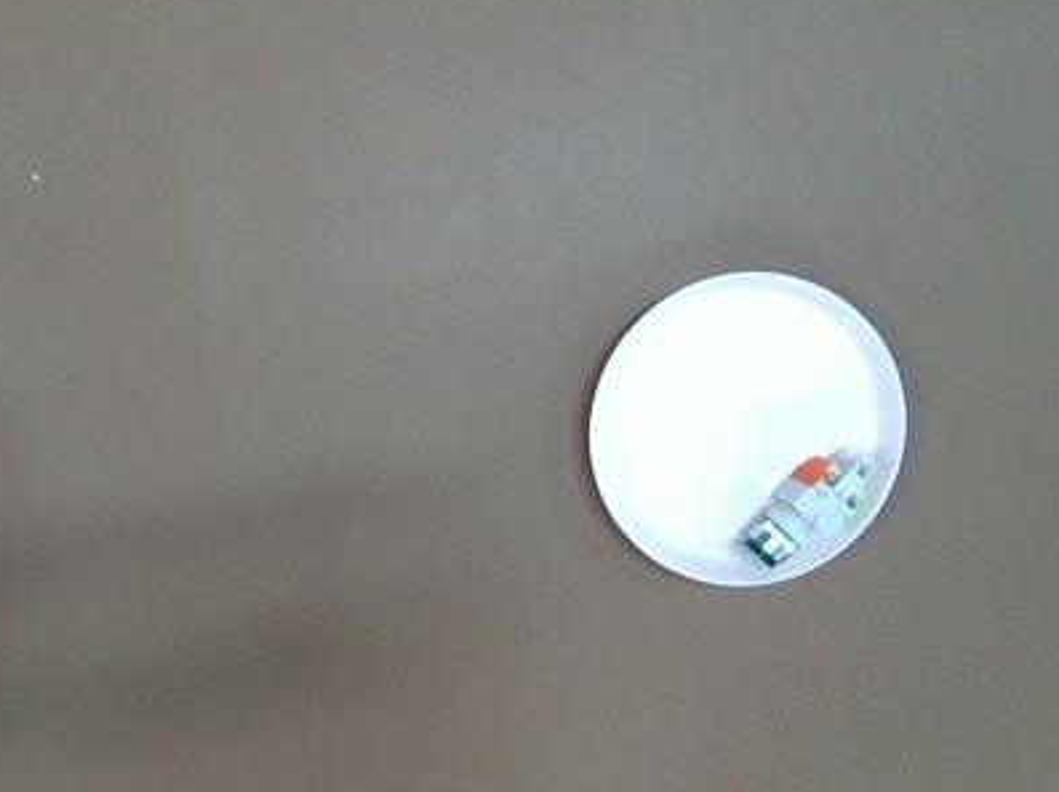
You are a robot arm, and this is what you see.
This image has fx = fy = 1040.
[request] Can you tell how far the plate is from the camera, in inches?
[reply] about 24.2 inches
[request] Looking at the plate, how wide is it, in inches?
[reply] about 7.3 inches
